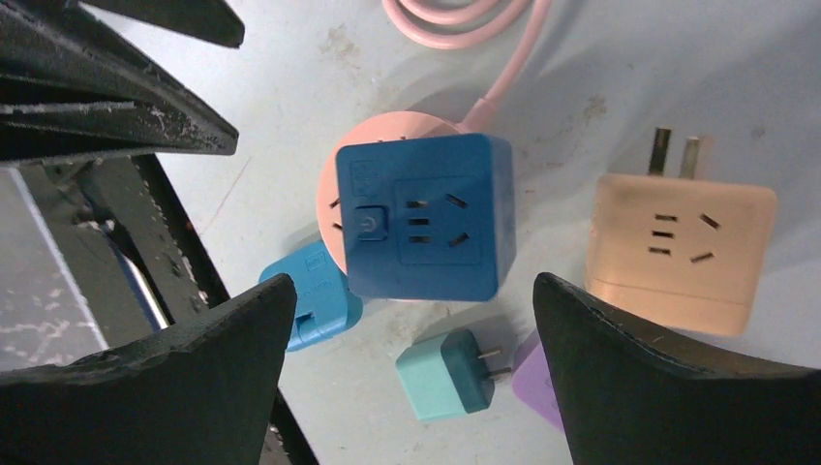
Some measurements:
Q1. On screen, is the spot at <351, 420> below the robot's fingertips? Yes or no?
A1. Yes.

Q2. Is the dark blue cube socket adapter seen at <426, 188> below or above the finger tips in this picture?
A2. Above.

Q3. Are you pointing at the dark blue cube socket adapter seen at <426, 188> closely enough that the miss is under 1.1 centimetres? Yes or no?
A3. No.

